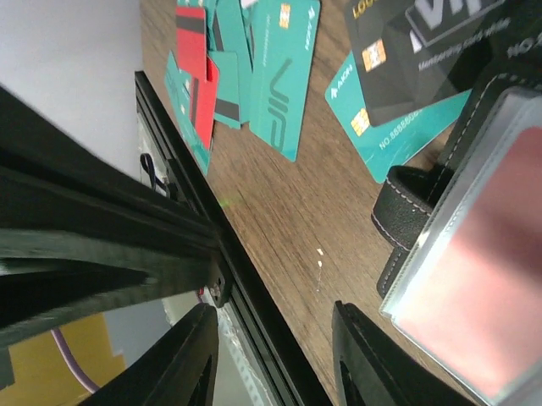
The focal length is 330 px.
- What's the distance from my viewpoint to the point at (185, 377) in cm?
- Estimated at 6.7cm.
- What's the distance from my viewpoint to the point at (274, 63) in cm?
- Estimated at 19.1cm.
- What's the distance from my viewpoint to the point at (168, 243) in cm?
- Estimated at 7.5cm.
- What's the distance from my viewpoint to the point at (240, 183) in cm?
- Estimated at 27.4cm.
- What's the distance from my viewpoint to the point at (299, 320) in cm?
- Estimated at 24.0cm.
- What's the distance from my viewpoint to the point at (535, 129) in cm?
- Estimated at 7.9cm.
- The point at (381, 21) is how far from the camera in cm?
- 12.6cm from the camera.
